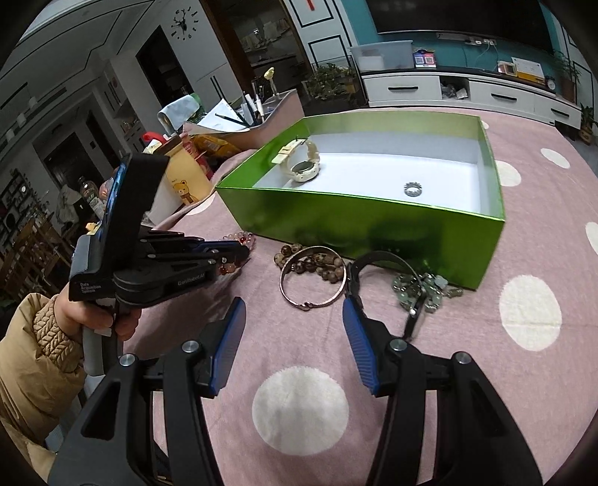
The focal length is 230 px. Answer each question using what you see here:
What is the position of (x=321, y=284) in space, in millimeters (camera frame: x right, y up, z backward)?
(23, -37, -200)

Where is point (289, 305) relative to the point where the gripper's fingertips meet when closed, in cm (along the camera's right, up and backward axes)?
(-0.6, -1.8, -6.8)

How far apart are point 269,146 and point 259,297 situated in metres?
0.207

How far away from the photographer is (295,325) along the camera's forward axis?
0.594ft

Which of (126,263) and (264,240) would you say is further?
(264,240)

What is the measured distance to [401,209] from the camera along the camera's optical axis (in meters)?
0.133

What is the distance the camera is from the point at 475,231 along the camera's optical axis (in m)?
0.108

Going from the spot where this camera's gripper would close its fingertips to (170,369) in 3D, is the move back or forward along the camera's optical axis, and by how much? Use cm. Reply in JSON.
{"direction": "back", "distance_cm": 6.8}

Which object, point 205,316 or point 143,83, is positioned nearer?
point 205,316

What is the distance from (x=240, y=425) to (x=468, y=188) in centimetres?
32.6

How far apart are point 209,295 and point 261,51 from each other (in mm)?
4384

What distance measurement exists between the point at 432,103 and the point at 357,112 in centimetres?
160.0

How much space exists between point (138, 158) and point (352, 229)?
0.160 m

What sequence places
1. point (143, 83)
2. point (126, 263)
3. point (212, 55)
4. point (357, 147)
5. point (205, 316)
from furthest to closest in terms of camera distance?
point (143, 83) → point (212, 55) → point (357, 147) → point (205, 316) → point (126, 263)

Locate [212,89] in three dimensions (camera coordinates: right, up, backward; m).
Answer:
(-1.051, 1.943, -2.308)

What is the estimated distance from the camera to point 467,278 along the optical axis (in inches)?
5.39

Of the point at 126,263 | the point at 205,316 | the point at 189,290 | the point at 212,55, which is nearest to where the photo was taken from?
the point at 126,263

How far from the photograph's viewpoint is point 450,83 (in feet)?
3.659

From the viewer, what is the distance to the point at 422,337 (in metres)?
0.136

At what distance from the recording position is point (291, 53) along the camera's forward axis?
2.956 meters

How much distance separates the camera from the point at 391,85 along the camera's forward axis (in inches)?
51.45

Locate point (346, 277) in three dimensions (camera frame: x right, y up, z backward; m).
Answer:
(0.042, -0.029, -0.188)

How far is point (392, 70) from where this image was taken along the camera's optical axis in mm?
1227

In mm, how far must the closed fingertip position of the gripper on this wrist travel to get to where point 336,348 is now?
57

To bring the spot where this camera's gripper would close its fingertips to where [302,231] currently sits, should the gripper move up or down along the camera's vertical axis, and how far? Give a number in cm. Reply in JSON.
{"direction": "up", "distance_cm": 4.8}

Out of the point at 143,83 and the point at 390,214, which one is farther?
the point at 143,83

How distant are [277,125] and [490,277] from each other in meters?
0.493
